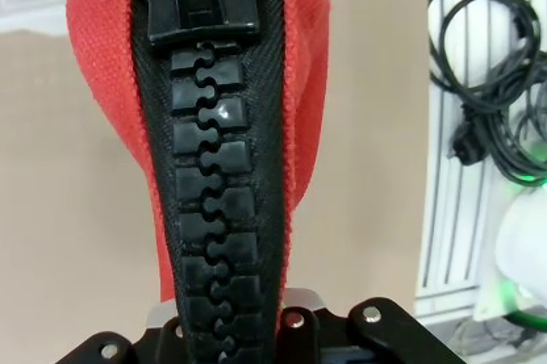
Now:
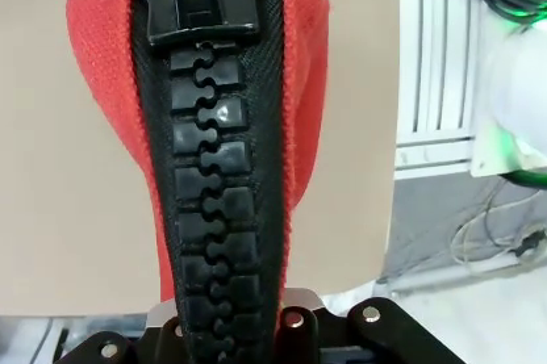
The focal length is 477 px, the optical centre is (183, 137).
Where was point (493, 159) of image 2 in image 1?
[494, 304]
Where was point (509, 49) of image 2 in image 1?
[517, 208]
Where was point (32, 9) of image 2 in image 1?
[75, 217]
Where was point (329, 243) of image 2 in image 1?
out of view
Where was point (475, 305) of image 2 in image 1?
out of view
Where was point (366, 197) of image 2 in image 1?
out of view
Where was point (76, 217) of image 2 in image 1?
out of view
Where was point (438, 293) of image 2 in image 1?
out of view
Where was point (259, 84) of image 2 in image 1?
on the gripper
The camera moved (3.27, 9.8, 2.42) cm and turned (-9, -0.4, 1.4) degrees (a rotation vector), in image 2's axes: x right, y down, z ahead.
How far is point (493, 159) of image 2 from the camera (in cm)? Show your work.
In image 1: (494, 304)
Lens distortion: too large to triangulate
Estimated depth ≈ 49.3 cm
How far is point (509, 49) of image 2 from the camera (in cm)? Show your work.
In image 1: (517, 208)
Lens distortion: too large to triangulate
Estimated depth ≈ 42.9 cm
